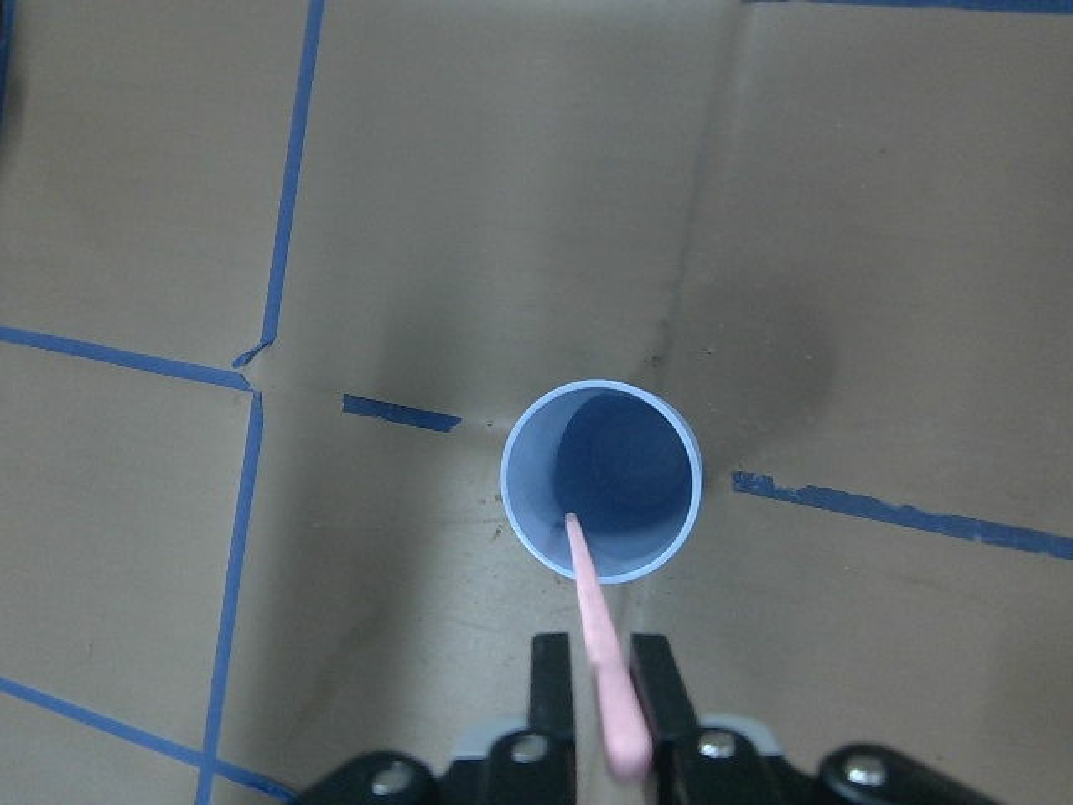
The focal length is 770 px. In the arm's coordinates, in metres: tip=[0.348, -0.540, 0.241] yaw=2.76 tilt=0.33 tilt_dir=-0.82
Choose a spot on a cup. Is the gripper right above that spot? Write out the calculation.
Cup: at (624, 462)
Where the gripper would land: (707, 537)
Gap right in the picture: about -0.041 m
Gap up in the picture: about 0.037 m
Picture right, in the arm's axes = (cos(yaw), sin(yaw)) = (cos(2.76), sin(2.76)) = (-0.928, 0.372)
Picture up, in the arm's axes = (-sin(yaw), cos(yaw)) = (-0.372, -0.928)
Move = gap right * picture right + gap up * picture up = -0.041 * (-0.928, 0.372) + 0.037 * (-0.372, -0.928) = (0.024, -0.050) m
Goal = tip + move = (0.348, -0.540) + (0.024, -0.050) = (0.372, -0.590) m
Distance to move = sqrt(0.024^2 + (-0.050)^2) = 0.055 m
Lined up (within 0.02 m)? 0.055 >= 0.02, so no
